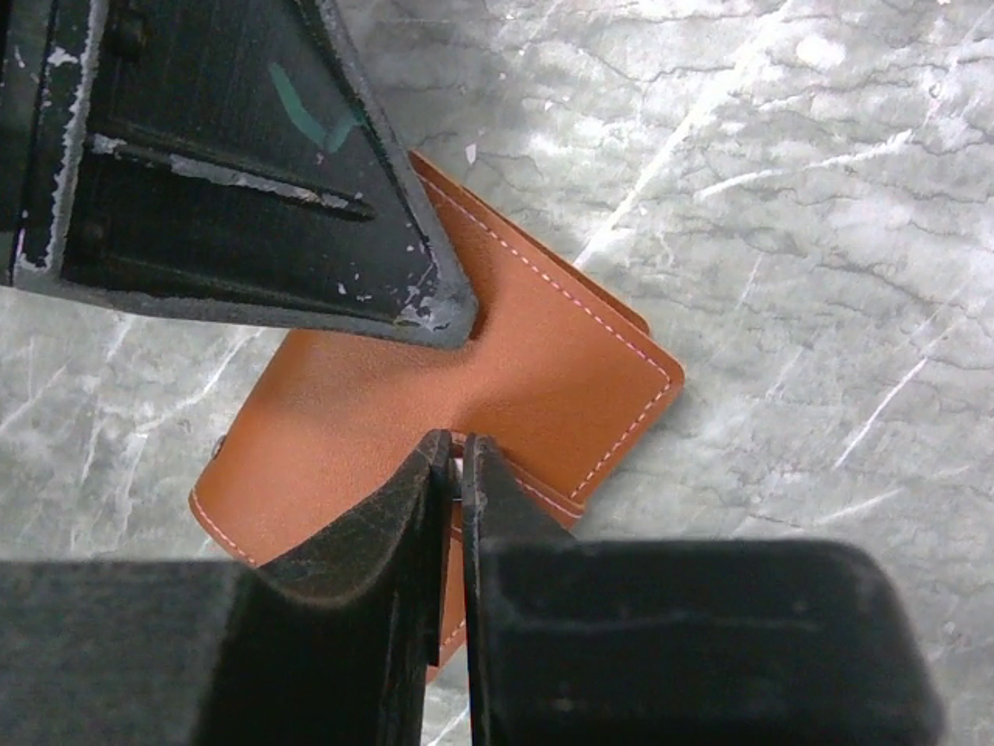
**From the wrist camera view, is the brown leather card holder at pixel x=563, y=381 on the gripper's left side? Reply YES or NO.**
NO

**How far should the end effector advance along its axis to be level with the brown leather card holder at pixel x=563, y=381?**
0.6 in

